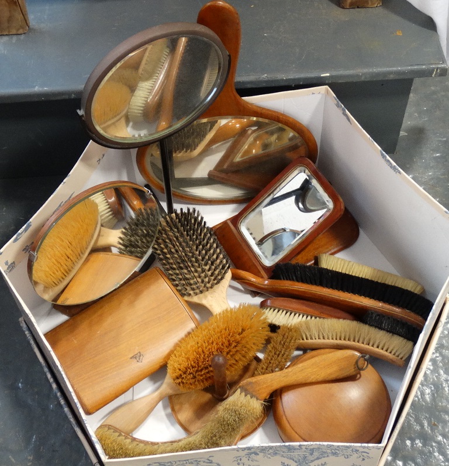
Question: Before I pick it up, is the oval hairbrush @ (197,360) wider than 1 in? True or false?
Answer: True.

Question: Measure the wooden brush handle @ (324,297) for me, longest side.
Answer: 9.6 in.

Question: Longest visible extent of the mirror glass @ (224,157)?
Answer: 9.0 in.

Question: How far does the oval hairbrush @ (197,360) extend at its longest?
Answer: 8.6 in.

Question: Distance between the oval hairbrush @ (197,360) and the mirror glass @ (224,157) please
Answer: 12.1 in.

